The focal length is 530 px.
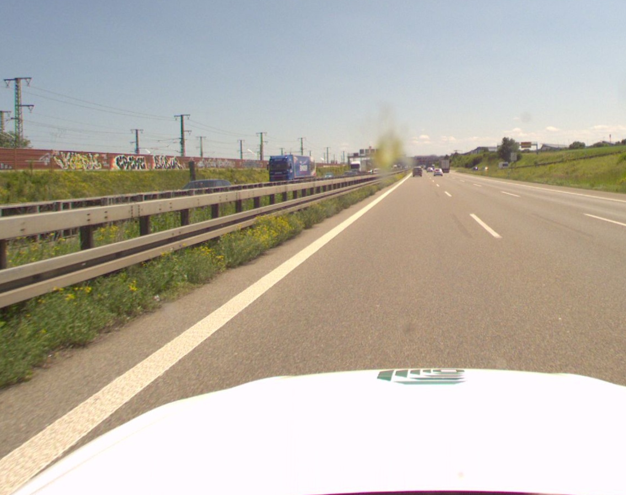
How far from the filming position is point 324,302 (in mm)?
6423

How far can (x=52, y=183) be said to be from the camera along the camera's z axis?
55.1 meters

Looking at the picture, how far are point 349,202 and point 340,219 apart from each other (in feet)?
17.9

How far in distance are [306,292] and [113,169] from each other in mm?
69292

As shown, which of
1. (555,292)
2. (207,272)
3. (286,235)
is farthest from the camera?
(286,235)

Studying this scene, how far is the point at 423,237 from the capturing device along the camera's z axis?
1183 centimetres

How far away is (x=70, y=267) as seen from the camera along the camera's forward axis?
6025 millimetres

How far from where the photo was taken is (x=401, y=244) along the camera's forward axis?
1084cm

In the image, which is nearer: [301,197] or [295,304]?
[295,304]

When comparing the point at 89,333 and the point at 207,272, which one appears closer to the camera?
the point at 89,333

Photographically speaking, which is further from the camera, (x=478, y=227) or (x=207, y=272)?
(x=478, y=227)

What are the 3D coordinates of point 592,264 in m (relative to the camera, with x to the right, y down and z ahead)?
(4.35, 0.30, 7.82)

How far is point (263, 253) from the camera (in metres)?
10.4

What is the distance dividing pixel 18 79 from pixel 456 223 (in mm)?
68418

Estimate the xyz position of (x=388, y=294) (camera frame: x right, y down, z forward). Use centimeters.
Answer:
(95, 56, 656)

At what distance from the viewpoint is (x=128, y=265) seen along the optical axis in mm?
6971

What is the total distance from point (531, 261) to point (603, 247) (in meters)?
2.32

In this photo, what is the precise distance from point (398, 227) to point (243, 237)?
5.34 m

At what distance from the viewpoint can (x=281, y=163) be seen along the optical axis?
65125 mm

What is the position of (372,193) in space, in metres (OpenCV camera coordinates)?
(3.69, -3.18, 32.18)

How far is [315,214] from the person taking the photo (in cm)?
1598

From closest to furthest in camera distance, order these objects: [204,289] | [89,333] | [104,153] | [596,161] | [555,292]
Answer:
[89,333] < [555,292] < [204,289] < [596,161] < [104,153]

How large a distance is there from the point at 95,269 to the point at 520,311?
4.58m
